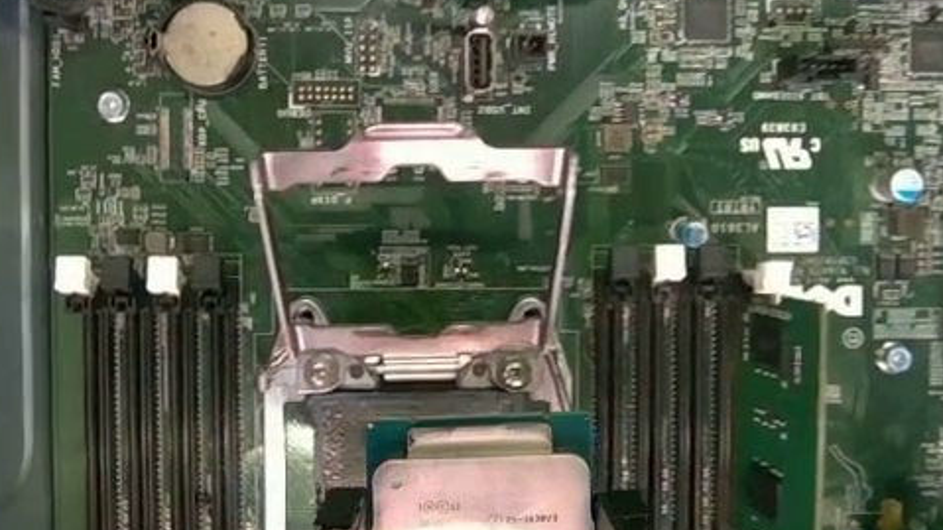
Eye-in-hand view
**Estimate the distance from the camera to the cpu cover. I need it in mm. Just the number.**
192

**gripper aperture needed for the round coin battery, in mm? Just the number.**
20

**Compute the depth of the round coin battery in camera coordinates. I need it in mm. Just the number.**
185

